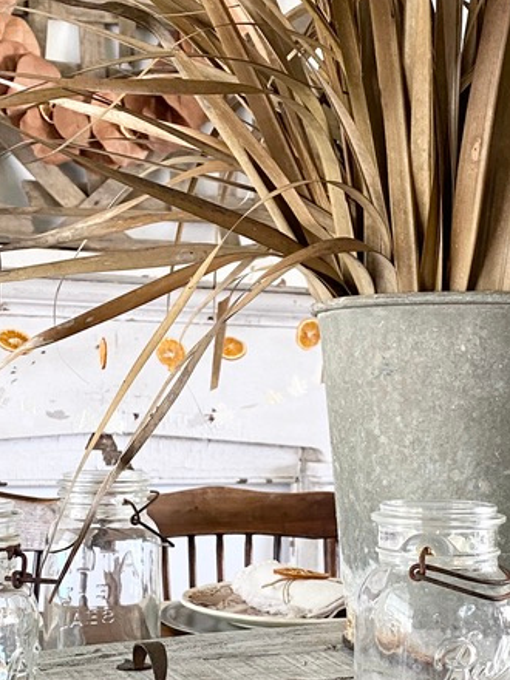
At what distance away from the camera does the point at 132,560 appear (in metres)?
0.95

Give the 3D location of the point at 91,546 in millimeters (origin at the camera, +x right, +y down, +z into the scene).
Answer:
(-127, 160, 946)

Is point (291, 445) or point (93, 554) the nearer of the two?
point (93, 554)

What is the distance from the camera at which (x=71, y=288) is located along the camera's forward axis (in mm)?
2265

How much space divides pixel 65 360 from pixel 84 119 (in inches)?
17.0

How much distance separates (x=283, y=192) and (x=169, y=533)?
0.85 metres

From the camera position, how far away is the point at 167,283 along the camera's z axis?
857 mm

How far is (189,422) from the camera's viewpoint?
92.1 inches

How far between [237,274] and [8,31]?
1366 millimetres

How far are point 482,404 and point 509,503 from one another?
65 mm

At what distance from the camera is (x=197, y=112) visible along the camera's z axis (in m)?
2.17

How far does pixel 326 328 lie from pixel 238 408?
1527mm

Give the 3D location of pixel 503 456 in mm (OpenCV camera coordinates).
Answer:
(156, 73, 767)

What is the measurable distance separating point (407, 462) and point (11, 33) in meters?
1.55

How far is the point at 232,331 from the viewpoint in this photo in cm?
238

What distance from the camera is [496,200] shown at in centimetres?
81

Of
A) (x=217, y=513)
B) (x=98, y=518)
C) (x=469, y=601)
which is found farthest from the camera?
(x=217, y=513)

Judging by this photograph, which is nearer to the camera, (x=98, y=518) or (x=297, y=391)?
(x=98, y=518)

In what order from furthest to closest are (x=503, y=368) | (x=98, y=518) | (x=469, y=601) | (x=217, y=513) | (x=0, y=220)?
(x=0, y=220), (x=217, y=513), (x=98, y=518), (x=503, y=368), (x=469, y=601)

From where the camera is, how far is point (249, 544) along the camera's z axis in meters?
1.66

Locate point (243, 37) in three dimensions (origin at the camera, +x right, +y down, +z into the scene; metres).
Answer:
(-0.01, -0.21, 0.89)

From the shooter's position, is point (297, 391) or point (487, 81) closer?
point (487, 81)

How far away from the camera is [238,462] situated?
2.38 meters
